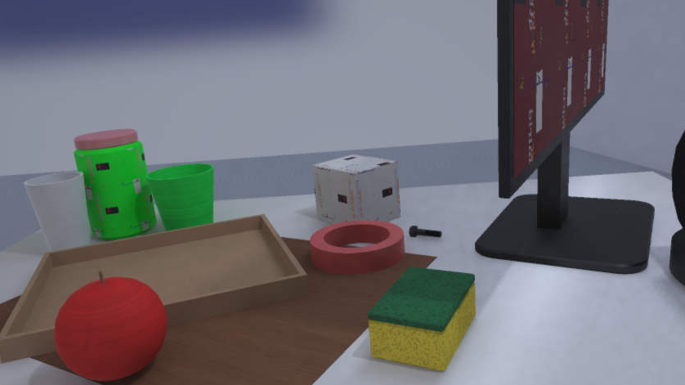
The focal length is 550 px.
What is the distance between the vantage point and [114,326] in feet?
1.287

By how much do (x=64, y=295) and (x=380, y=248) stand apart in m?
0.340

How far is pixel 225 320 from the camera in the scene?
50.4 centimetres

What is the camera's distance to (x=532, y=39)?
0.401 meters

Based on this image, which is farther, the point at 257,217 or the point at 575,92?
the point at 257,217

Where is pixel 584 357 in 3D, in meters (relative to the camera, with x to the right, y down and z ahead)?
(0.177, 0.121, 0.400)

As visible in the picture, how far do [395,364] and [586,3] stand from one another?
46.3 cm

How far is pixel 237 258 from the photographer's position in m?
0.642

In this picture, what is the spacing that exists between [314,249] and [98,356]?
261 mm

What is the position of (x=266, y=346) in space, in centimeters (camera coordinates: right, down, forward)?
(-6.4, 12.8, 45.3)

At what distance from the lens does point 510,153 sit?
0.369 metres

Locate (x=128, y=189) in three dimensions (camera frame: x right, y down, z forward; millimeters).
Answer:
(-292, -4, 747)

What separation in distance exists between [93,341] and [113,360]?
0.020 meters

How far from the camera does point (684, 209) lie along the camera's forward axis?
0.502 metres

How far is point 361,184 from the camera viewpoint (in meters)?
0.692

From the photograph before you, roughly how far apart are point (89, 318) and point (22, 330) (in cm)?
17.4

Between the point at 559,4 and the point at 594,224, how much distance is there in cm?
27.0

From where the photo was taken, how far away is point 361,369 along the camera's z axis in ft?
1.346

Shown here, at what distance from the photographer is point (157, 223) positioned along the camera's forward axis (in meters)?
0.819

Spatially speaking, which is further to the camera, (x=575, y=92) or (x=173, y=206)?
(x=173, y=206)

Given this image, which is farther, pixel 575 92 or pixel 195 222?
pixel 195 222
